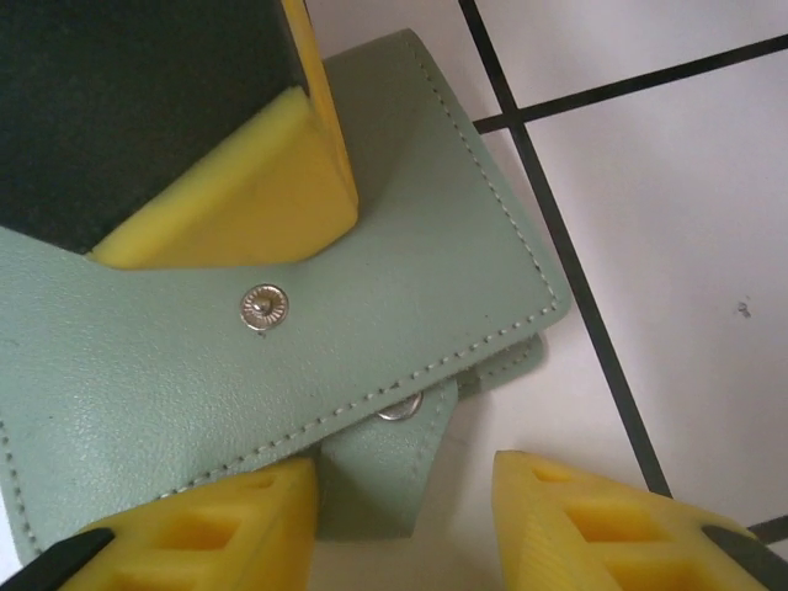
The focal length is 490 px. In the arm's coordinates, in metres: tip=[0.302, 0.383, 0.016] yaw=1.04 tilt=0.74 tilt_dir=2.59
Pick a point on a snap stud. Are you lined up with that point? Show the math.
Snap stud: pixel (262, 307)
Going straight down, the gripper lands at: (404, 480)
Error right in the picture ≈ -0.027 m
Error up in the picture ≈ 0.032 m
Picture right, in the arm's axes = (cos(yaw), sin(yaw)) = (cos(1.04), sin(1.04)) = (0.506, 0.862)
Picture up, in the arm's axes = (-sin(yaw), cos(yaw)) = (-0.862, 0.506)
Move = error right × picture right + error up × picture up = -0.027 × (0.506, 0.862) + 0.032 × (-0.862, 0.506) = (-0.041, -0.007) m
Goal = tip + move = (0.302, 0.383) + (-0.041, -0.007) = (0.261, 0.376) m
Length of the move = √((-0.041)² + (-0.007)²) = 0.042 m
Lined up (within 0.02 m)? 0.042 ≥ 0.02, so no
